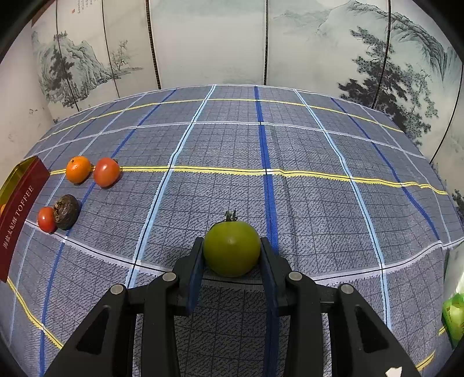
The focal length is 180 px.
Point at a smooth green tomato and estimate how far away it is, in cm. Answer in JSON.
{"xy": [231, 251], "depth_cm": 9.5}
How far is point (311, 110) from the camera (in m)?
0.291
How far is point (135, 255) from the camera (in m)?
0.122
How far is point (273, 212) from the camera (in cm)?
14.4
